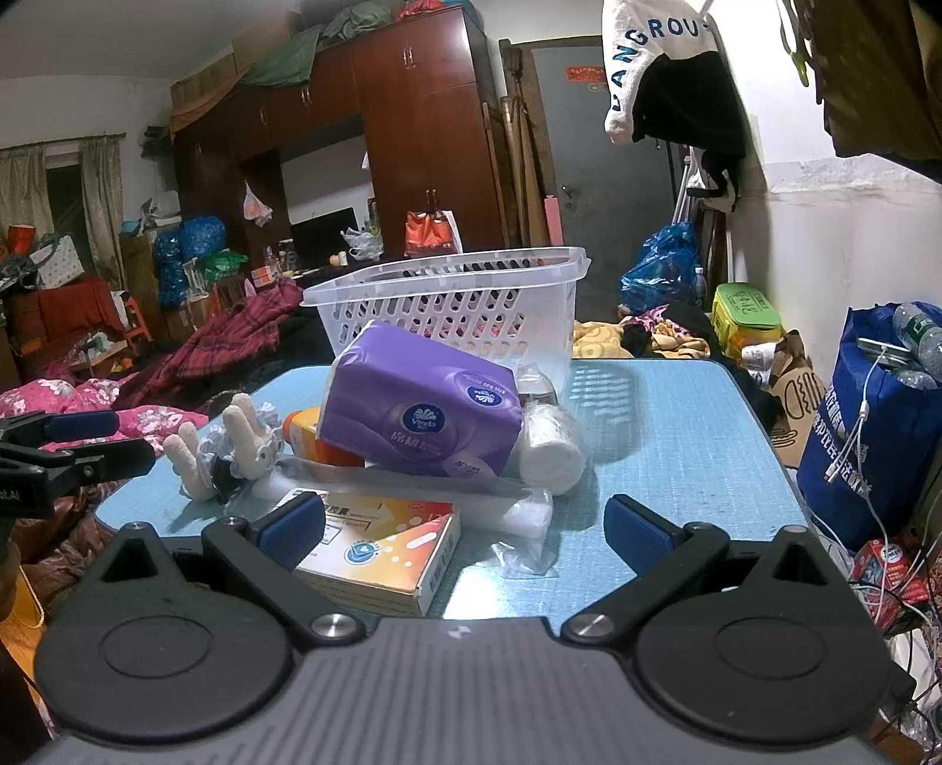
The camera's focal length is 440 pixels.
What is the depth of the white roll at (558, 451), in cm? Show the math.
Physical size ≈ 4.5 cm
Edges: (517, 441), (586, 458)
Size in pixels = √((586 - 517)² + (458 - 441)²) = 71 px
Depth = focal length × physical size / size in pixels = 440 × 4.5 / 71 = 27.9 cm
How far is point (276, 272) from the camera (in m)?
3.09
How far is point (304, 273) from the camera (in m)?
3.04
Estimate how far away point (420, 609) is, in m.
0.20
